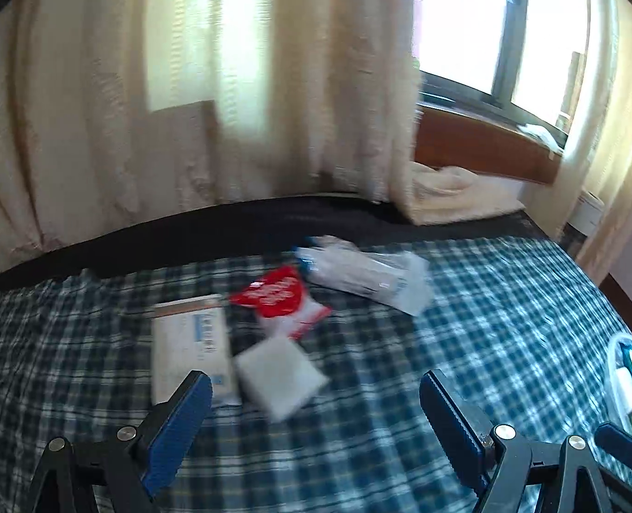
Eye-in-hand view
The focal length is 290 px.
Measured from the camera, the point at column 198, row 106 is 29 cm away.
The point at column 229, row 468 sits 15 cm from the camera.
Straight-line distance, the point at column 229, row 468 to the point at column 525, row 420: 26 cm.
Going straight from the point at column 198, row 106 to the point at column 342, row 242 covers 24 cm.
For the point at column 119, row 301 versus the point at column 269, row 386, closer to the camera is the point at column 269, row 386.
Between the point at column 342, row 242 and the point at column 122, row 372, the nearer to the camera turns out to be the point at column 122, row 372.
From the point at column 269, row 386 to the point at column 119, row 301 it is 21 cm.
